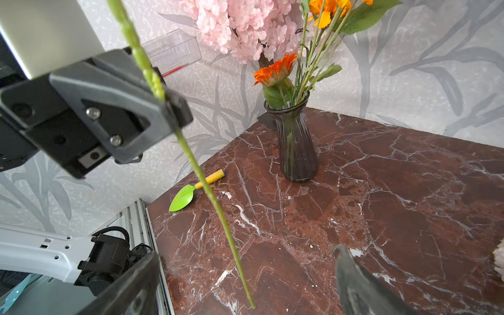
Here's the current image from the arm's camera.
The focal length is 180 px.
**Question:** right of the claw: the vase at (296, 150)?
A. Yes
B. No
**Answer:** A

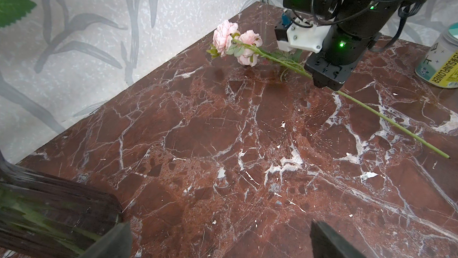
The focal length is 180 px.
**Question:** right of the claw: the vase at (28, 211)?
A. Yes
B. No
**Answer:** B

